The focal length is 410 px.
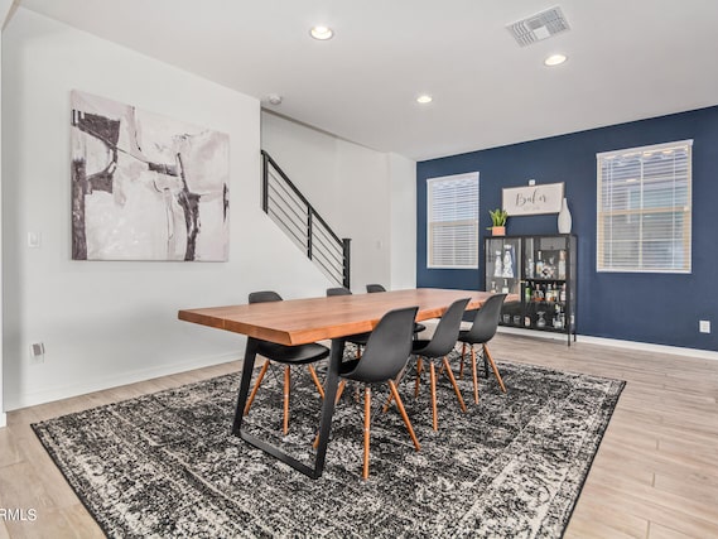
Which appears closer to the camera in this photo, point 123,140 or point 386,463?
point 386,463

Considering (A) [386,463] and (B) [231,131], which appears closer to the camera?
(A) [386,463]

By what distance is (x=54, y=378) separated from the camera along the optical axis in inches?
117

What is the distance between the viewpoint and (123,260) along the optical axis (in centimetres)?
330

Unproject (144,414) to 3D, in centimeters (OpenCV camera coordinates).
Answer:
(-141, 96, 269)

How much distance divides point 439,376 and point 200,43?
3.38 metres

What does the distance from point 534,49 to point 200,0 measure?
8.12 feet

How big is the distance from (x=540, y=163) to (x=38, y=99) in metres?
5.52

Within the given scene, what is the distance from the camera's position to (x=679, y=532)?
164cm

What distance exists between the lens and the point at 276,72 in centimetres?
367

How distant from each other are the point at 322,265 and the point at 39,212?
3564 mm

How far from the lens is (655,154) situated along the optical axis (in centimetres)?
484

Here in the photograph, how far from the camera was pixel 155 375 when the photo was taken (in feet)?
11.6

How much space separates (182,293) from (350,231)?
3323mm

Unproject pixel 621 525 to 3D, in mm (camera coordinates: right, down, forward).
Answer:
(1047, 1022, 1660)

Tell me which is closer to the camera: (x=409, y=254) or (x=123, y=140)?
(x=123, y=140)

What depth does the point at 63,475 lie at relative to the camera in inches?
76.8

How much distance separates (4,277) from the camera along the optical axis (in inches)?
108

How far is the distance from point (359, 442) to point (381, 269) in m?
4.40

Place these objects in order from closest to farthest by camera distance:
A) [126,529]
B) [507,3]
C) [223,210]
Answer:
[126,529] < [507,3] < [223,210]

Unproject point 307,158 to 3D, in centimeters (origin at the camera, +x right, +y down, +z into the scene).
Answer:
(-75, -160, 593)

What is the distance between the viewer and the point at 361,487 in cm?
187

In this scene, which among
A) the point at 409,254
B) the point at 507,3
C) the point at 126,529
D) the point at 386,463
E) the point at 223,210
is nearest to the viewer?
the point at 126,529
